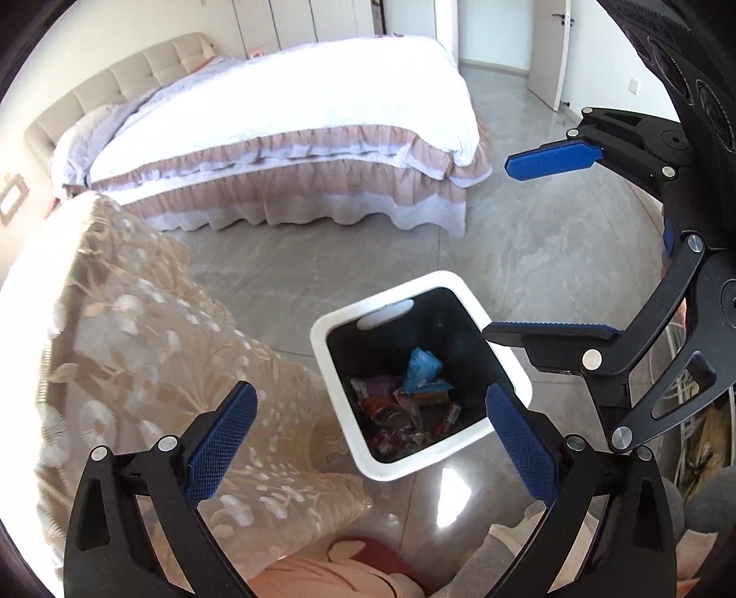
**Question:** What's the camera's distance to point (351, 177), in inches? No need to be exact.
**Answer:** 26

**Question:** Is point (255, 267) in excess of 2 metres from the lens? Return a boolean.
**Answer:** False

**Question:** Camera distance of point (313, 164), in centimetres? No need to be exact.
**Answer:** 64

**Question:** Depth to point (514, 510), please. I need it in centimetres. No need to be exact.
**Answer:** 40

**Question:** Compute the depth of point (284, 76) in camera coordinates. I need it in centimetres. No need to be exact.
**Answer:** 47

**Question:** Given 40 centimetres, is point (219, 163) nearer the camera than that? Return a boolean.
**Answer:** False

